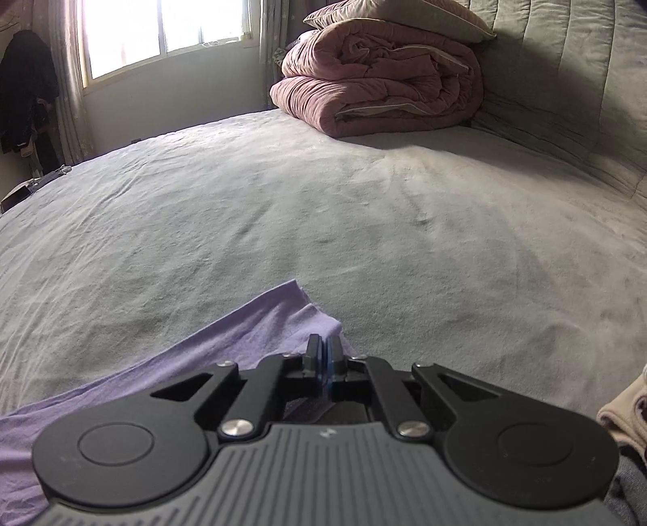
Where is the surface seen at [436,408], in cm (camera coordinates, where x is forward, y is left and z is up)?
(6.7, -2.8, -3.6)

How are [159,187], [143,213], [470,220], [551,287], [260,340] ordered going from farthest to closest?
[159,187] > [143,213] > [470,220] > [551,287] > [260,340]

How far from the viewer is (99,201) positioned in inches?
18.57

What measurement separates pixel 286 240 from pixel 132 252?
190 mm

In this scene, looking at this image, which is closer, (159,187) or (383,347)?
(383,347)

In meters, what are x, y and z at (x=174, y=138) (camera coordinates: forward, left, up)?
(0.909, 0.539, 0.465)

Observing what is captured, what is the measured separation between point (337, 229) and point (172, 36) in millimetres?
2480

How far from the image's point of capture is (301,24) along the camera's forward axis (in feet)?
5.37

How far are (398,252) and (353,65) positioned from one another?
22.90 inches

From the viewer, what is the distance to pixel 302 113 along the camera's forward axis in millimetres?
755

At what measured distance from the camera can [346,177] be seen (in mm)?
424

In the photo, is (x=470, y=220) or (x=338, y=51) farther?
(x=338, y=51)

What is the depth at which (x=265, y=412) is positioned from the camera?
6.3 centimetres

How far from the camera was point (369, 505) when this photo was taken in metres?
0.04

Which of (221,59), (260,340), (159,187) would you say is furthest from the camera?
(221,59)

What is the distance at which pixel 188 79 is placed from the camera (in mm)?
1719

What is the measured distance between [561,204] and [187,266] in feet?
1.63

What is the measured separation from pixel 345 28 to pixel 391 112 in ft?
0.82

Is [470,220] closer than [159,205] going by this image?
Yes

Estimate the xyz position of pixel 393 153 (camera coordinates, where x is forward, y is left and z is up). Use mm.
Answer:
(521, -127, 214)

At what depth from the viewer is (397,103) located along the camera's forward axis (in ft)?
2.11

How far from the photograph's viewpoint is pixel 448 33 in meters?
0.58

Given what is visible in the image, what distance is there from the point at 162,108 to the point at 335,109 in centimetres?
187.4
